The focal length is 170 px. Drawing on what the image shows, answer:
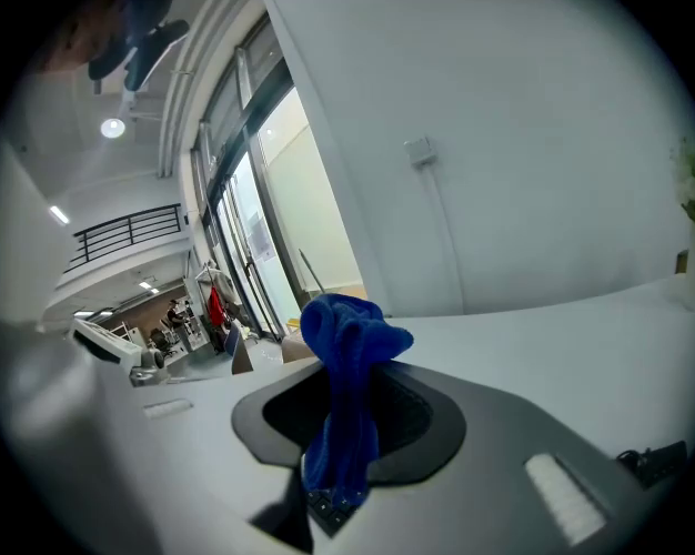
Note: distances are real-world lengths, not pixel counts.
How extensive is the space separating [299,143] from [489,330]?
150.9cm

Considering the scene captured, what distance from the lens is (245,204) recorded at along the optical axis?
1660mm

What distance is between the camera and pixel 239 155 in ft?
4.834

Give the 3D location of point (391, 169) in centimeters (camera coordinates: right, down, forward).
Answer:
(14.8, -37.0, 50.1)

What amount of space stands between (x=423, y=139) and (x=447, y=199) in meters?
0.210

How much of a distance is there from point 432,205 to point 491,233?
0.665 feet

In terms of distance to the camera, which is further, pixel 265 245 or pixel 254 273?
pixel 254 273

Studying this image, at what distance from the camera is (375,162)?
0.520 meters

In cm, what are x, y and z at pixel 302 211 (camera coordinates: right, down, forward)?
(-35.3, -51.5, 123.8)

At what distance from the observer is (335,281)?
1.291m

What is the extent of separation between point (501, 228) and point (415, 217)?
272mm

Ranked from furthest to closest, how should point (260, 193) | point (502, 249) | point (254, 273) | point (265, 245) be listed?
point (254, 273)
point (265, 245)
point (260, 193)
point (502, 249)

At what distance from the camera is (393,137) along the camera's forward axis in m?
0.453

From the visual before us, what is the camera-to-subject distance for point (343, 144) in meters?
0.552

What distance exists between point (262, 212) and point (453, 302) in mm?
1704

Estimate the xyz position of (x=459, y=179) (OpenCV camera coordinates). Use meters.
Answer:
(0.334, -0.296, 0.402)

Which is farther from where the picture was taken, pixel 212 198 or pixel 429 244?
pixel 212 198

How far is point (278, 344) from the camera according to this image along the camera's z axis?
219.6cm

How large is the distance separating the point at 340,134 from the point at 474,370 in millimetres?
837

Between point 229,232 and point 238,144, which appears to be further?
point 229,232

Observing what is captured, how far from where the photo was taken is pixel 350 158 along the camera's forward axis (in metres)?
0.560

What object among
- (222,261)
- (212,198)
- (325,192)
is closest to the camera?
(325,192)

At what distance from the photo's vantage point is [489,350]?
0.259 m
